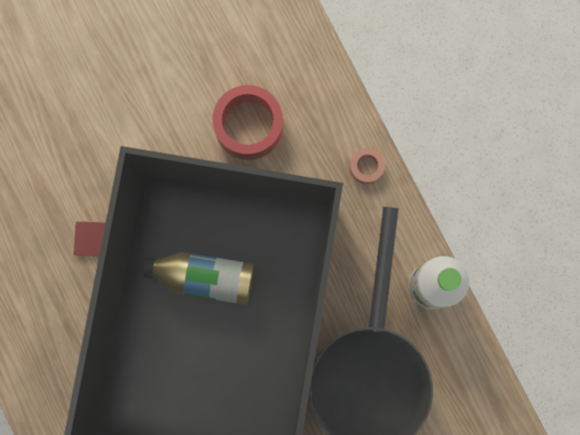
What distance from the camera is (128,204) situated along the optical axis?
4.389ft

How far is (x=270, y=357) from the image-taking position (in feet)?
4.556

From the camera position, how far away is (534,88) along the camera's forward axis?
2.410 meters

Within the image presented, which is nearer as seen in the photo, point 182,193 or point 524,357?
point 182,193

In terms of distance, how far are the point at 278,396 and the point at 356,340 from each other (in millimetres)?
140

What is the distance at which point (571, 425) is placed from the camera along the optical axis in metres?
2.301

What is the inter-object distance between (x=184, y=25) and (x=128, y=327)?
467 mm

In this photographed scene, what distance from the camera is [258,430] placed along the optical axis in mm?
1375

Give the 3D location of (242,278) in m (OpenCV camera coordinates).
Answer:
(-0.067, 0.087, 1.344)

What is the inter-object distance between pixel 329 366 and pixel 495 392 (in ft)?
0.806

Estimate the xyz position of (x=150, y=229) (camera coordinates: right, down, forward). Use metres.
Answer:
(-0.207, 0.018, 1.412)

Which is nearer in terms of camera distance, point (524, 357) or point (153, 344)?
point (153, 344)

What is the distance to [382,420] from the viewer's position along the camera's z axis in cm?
137.6

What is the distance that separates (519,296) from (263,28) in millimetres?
1179

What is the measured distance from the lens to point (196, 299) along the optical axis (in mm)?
1399

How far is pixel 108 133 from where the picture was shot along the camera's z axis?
1.434 metres

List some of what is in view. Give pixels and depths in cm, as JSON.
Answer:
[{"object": "tile", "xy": [88, 238], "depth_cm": 140.3}, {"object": "bottle", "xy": [203, 276], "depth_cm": 134.3}]

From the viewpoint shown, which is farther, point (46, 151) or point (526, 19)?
point (526, 19)
